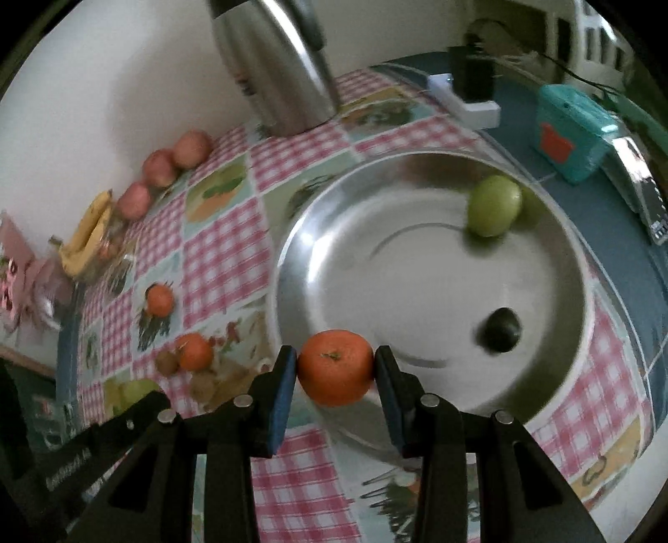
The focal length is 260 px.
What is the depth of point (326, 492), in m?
0.14
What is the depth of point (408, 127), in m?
0.25
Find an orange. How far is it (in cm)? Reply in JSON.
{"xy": [336, 371], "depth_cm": 10.8}
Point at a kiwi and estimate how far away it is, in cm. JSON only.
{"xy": [166, 362], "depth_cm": 20.8}
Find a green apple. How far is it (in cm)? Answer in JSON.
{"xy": [494, 205], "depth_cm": 15.0}
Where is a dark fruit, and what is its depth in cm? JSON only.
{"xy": [501, 329], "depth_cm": 13.2}
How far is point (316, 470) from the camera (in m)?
0.15
